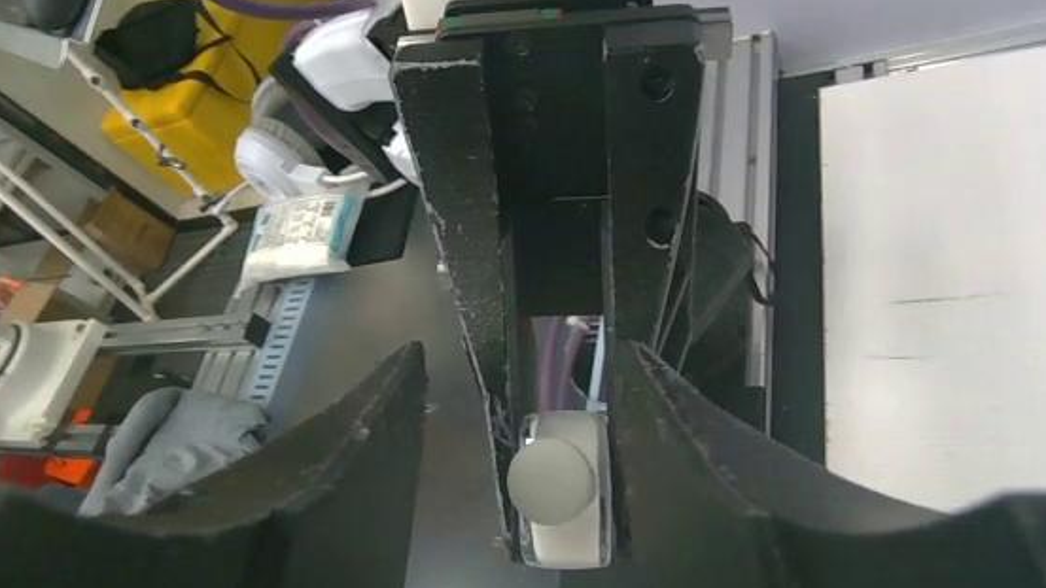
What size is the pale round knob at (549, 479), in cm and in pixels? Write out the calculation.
Actual span ≈ 1.5 cm
Edge pixels: (532, 444), (570, 520)
Span in pixels = sqrt((570 - 532)^2 + (520 - 444)^2) = 85 px
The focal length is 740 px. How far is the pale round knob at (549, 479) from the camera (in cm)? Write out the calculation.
Distance = focal length * actual span / span in pixels = 740 * 1.5 / 85 = 13.1 cm
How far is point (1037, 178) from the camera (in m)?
0.491
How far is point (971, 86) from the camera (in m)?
0.553
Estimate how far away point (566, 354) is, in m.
0.573
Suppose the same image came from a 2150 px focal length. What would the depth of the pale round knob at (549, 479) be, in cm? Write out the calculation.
Distance = focal length * actual span / span in pixels = 2150 * 1.5 / 85 = 37.9 cm
